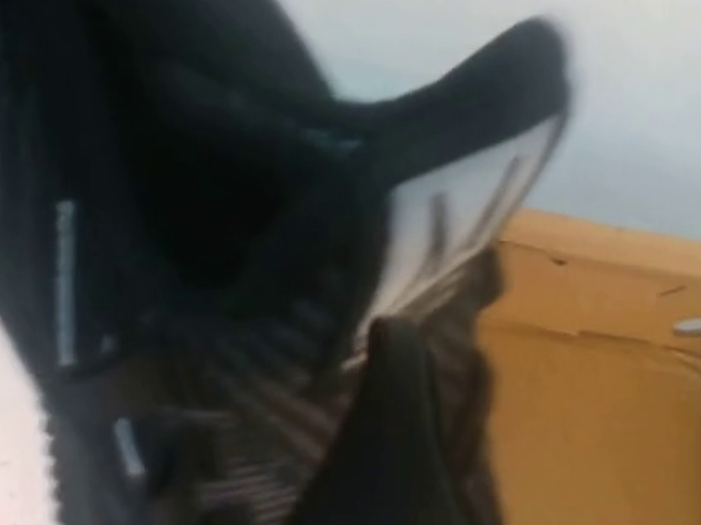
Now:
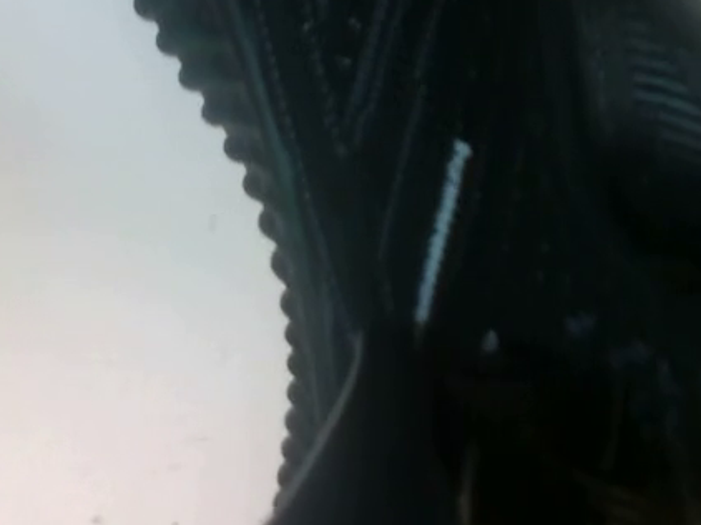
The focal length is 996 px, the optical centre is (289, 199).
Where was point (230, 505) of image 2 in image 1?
[50, 517]
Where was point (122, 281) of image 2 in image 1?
out of view
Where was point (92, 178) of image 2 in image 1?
out of view
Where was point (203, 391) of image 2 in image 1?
[8, 414]
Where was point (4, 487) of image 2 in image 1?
out of view
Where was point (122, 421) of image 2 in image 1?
out of view
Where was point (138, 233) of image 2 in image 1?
out of view
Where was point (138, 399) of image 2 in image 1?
out of view
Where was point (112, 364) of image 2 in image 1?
out of view
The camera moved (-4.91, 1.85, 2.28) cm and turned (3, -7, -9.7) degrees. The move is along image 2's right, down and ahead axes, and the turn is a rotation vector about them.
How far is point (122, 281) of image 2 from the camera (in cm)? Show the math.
Match in image 1: out of view, so can't triangulate
Depth by eye ~ 44.3 cm
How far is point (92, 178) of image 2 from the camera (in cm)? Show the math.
Match in image 1: out of view, so can't triangulate
Depth by eye ~ 45.9 cm
